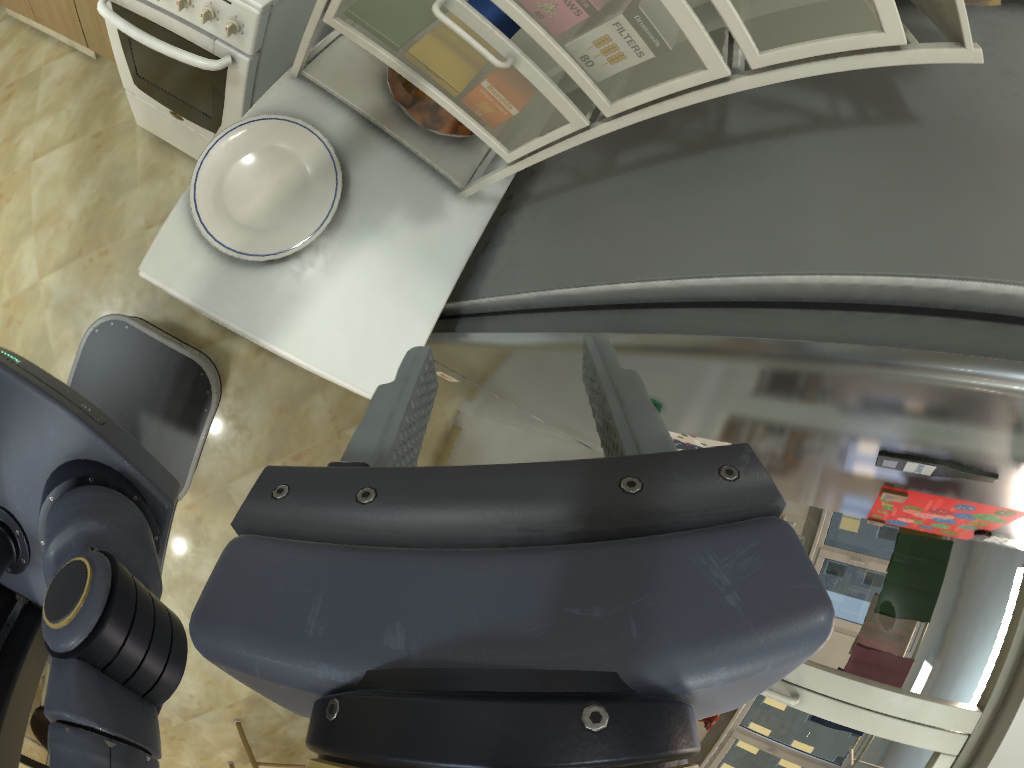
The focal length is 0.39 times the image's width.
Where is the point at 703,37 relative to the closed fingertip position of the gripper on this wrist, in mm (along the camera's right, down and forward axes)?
(132, -226, 12)

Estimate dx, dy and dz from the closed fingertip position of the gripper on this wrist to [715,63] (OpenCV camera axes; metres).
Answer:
(0.145, -0.217, 0.027)

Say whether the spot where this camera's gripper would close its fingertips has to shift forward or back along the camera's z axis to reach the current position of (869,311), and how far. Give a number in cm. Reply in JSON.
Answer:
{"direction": "forward", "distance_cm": 2.7}

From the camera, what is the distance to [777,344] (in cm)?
20.9

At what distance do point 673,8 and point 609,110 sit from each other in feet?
0.39

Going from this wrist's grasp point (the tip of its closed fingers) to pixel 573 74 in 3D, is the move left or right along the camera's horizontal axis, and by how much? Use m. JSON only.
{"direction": "right", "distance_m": 0.052}

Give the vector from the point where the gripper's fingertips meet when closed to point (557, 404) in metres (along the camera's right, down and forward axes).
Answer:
(0.072, 0.041, 0.454)

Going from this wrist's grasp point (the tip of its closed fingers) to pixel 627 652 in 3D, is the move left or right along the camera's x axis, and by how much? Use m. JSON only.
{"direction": "right", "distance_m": 0.017}

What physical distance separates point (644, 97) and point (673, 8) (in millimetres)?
88

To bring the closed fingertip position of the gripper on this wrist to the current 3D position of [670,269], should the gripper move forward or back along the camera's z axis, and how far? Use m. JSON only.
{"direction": "forward", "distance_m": 0.136}

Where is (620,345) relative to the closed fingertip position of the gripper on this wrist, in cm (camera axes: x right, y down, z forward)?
(8.8, -2.2, 14.6)

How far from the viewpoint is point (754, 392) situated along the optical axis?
10.33 inches

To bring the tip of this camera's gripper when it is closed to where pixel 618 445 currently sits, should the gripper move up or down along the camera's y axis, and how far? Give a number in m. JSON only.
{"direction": "down", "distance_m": 0.026}

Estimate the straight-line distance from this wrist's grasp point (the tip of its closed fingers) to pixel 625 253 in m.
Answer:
0.24

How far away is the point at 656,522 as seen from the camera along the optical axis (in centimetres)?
6.2

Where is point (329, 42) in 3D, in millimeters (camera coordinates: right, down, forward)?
(-231, -432, 335)

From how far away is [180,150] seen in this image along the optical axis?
0.86 meters

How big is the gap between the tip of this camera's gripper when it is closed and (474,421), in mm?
1432

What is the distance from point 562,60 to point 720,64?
125 millimetres

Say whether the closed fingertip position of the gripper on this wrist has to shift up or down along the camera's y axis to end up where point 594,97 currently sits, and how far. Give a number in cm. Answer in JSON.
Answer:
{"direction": "up", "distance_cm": 23.3}
